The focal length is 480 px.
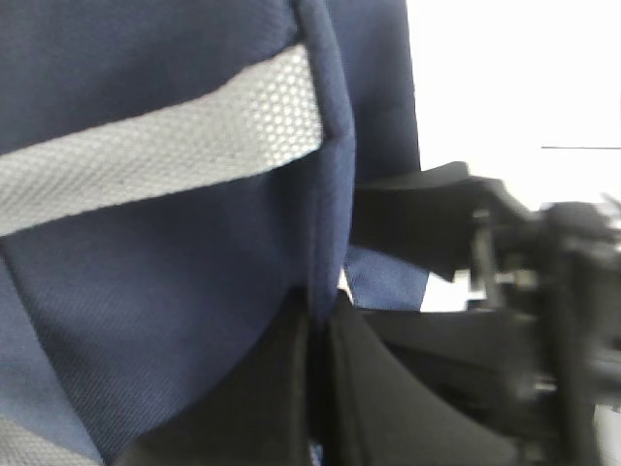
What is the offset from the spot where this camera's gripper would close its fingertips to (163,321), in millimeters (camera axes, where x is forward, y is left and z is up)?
(9, 42, 3)

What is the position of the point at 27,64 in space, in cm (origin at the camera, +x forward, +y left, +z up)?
(11.2, 6.6, 3.6)

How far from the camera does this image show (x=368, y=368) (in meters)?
0.08

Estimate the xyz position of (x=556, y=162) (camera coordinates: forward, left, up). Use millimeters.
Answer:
(798, -408, 90)

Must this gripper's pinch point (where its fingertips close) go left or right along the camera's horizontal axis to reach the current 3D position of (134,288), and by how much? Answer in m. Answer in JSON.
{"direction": "left", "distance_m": 0.049}

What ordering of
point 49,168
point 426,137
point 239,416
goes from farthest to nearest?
point 426,137 → point 49,168 → point 239,416

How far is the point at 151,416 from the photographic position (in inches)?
5.34

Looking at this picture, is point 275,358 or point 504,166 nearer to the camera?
point 275,358

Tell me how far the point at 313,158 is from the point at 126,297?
64mm

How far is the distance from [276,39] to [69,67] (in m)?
0.05

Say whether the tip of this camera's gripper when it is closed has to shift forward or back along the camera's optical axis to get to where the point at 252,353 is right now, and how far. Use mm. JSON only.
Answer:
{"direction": "back", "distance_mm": 35}

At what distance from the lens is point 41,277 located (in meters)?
0.12

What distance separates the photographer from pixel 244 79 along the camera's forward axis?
9.8 cm

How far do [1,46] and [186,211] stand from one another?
0.186 feet

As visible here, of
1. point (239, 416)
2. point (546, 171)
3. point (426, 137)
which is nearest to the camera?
point (239, 416)

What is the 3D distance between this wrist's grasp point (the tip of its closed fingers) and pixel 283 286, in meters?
0.02

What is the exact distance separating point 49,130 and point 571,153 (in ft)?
2.93

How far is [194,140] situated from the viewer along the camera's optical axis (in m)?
0.10

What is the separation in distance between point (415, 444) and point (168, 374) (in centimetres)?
9.4

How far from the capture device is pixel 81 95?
11.3 cm

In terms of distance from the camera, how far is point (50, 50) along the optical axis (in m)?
0.11

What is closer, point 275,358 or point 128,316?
point 275,358

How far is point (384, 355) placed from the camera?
0.283ft

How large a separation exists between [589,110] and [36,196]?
0.88 m

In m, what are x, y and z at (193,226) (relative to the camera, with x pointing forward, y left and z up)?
(0.123, 0.030, -0.002)

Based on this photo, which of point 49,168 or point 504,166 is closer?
point 49,168

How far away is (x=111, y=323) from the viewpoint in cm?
12.8
